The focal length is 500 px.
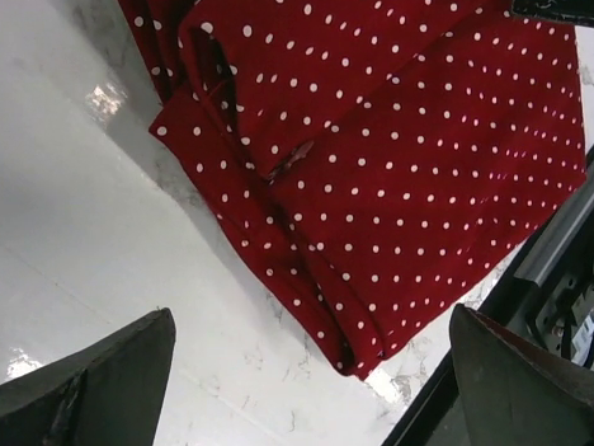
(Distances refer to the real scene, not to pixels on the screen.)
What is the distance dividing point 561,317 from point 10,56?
0.404 m

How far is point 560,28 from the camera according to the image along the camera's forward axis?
0.254 meters

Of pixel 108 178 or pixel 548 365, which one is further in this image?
pixel 108 178

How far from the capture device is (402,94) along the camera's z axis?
0.216m

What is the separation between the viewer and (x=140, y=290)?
208 mm

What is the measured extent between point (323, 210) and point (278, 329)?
7.6 centimetres

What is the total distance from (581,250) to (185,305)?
1.080 feet

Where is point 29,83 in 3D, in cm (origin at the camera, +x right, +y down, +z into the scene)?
(-9.0, -4.7, 17.4)

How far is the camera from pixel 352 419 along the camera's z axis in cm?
29.4

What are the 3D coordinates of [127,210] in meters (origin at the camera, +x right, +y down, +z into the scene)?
(-0.067, -0.005, 0.199)

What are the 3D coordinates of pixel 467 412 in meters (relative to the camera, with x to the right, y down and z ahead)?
(0.045, 0.050, 0.126)

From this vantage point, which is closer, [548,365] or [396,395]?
[548,365]

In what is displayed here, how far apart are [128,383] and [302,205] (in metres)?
0.111

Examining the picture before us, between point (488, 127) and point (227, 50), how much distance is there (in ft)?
0.440

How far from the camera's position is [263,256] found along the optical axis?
0.221 metres

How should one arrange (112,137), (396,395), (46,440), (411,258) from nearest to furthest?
1. (46,440)
2. (112,137)
3. (411,258)
4. (396,395)

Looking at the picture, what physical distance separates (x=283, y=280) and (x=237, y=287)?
0.024 metres

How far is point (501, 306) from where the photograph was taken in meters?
0.376

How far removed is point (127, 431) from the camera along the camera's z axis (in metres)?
0.111

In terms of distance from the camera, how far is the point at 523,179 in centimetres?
25.9

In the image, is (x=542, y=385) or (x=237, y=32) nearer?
(x=542, y=385)

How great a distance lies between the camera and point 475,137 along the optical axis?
9.33 inches

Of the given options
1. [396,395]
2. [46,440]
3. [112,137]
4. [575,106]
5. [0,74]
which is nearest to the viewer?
[46,440]
